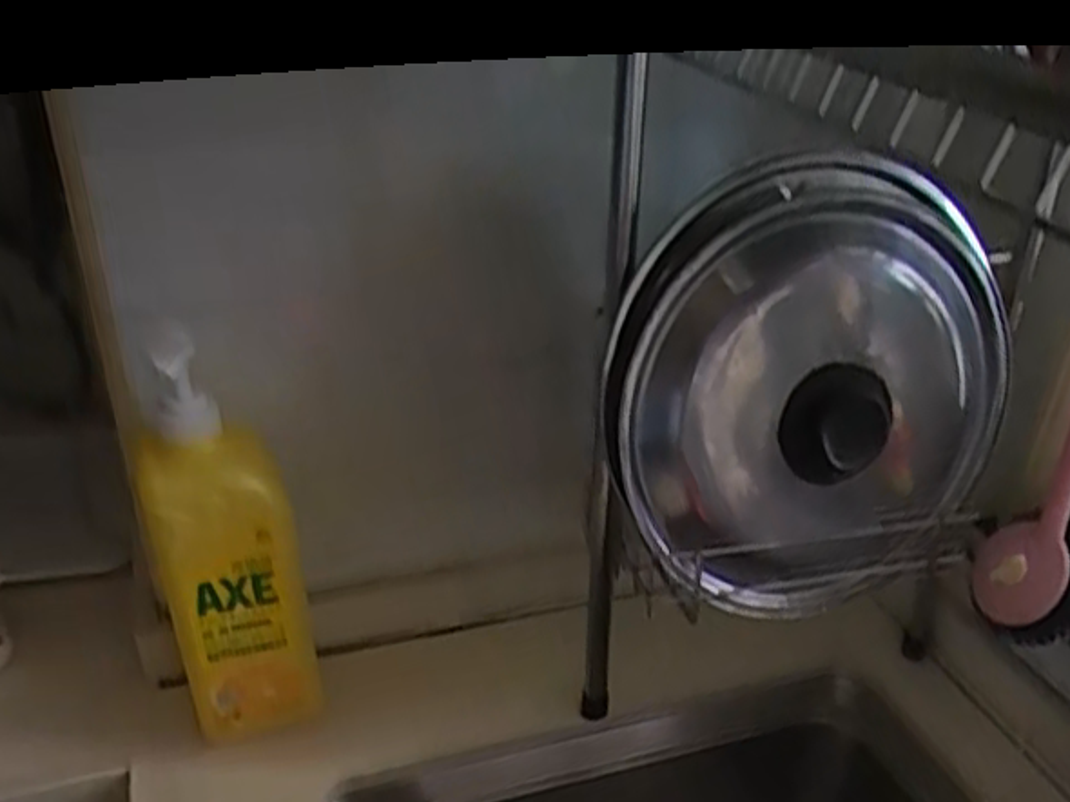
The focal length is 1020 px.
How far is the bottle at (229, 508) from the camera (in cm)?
65.1
